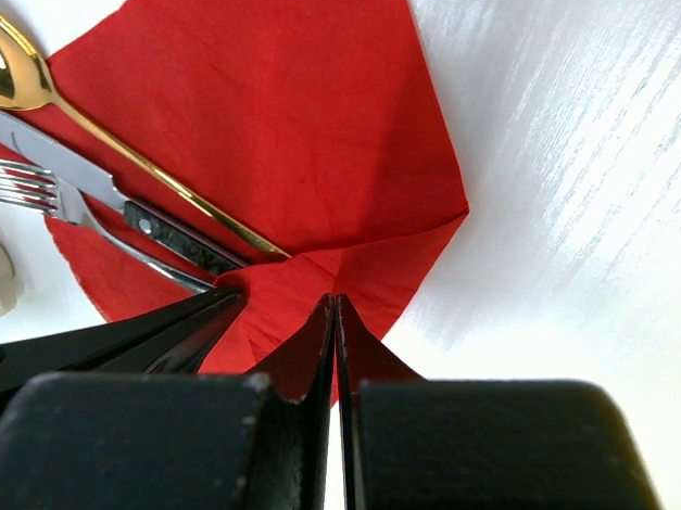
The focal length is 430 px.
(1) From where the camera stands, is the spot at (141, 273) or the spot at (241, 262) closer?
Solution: That's the spot at (241, 262).
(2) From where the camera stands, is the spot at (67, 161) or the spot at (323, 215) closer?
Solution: That's the spot at (323, 215).
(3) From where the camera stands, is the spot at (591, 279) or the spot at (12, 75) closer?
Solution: That's the spot at (591, 279).
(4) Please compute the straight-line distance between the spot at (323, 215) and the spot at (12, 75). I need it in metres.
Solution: Around 0.127 m.
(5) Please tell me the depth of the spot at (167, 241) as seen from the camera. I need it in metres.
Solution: Roughly 0.175 m.
